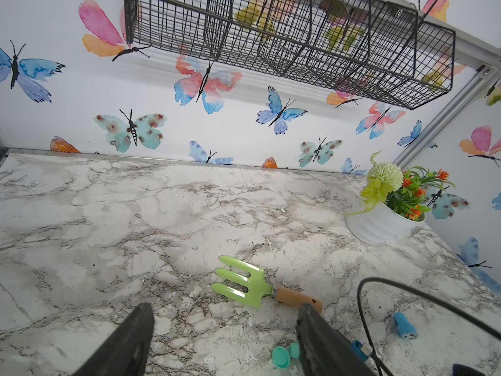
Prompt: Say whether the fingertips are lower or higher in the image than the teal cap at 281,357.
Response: higher

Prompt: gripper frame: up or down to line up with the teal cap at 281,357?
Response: down

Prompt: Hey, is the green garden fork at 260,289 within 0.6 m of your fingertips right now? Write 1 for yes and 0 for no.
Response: 1

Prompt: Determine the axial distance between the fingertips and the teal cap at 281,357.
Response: 0.112 m

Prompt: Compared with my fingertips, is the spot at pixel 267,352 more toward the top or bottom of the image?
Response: bottom

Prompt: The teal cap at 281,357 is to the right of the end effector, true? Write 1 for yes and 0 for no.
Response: 1

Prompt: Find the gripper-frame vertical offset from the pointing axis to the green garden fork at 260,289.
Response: 0.223 m down

